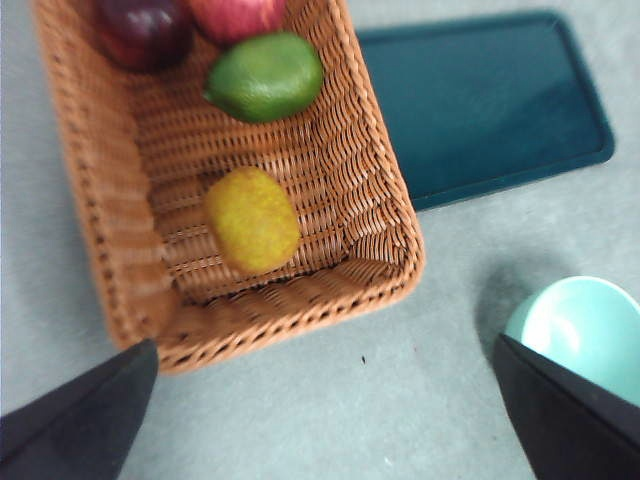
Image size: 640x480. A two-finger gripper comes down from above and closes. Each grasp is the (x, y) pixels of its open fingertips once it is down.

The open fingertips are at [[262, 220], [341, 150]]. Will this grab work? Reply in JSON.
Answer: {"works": false, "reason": "finger_hits_object"}

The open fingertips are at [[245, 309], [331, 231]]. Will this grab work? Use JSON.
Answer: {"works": false, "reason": "slips"}

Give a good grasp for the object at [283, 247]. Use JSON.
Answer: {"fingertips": [[197, 248], [299, 206]]}

